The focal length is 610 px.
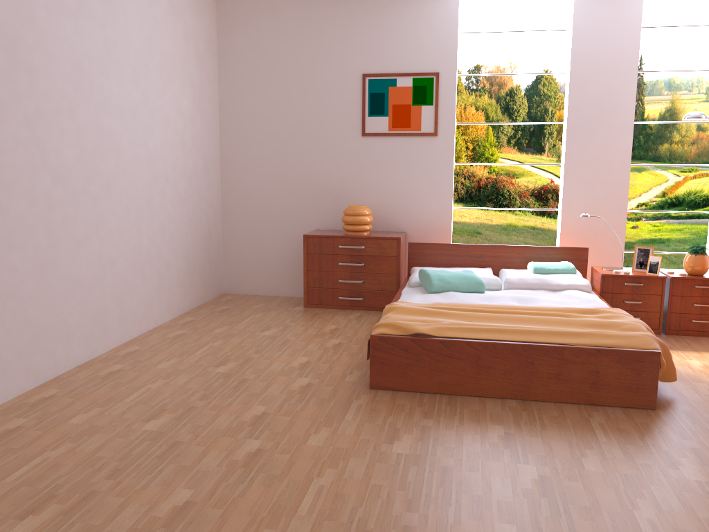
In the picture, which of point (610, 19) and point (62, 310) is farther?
point (610, 19)

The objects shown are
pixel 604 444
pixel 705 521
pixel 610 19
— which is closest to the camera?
pixel 705 521

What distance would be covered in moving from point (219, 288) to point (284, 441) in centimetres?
320

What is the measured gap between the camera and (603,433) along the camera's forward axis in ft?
8.97

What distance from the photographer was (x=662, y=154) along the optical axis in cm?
662

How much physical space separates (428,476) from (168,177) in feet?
10.5

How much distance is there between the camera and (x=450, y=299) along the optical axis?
4.06m

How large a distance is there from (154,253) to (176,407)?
69.0 inches

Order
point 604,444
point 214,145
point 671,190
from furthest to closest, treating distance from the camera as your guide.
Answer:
point 671,190 → point 214,145 → point 604,444

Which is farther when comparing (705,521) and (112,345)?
(112,345)

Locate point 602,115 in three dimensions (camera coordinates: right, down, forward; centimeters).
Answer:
(199, -120, 491)

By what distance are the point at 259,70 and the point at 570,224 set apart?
2.96 metres

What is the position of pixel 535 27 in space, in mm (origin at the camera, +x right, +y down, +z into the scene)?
(2015, -2654, 6833)

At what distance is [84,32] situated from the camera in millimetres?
3559

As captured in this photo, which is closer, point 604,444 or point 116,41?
point 604,444

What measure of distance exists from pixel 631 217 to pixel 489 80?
2210mm

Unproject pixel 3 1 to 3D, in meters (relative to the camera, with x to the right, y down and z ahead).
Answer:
(-1.68, -1.27, 2.94)

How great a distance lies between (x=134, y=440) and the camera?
2634 mm

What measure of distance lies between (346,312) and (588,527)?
315cm

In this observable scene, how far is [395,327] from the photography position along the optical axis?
330cm

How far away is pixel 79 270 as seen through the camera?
3601mm

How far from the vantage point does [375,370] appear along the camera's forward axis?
10.7 feet

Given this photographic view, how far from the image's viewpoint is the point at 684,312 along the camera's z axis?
4.36 meters
